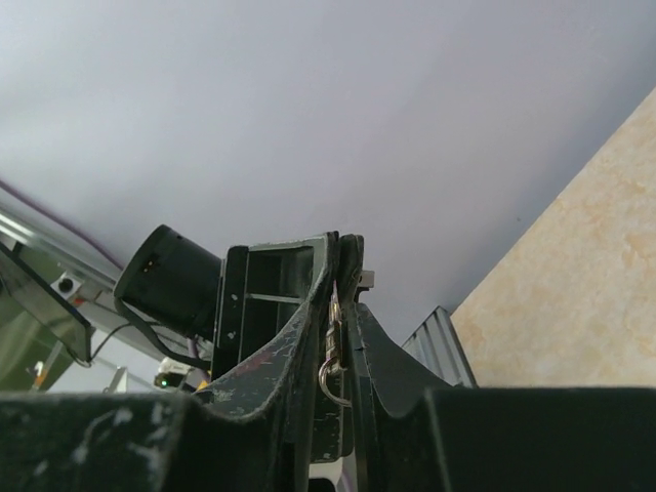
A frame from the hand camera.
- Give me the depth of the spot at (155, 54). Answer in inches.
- About 26.3 in
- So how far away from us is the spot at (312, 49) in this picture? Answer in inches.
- About 26.0 in
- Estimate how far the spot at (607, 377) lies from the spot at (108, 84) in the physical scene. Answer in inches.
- About 30.3 in
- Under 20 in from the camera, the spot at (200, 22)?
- Nope
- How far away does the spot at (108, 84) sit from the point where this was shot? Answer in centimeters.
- About 68.7 cm
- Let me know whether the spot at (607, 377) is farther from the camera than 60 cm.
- Nope
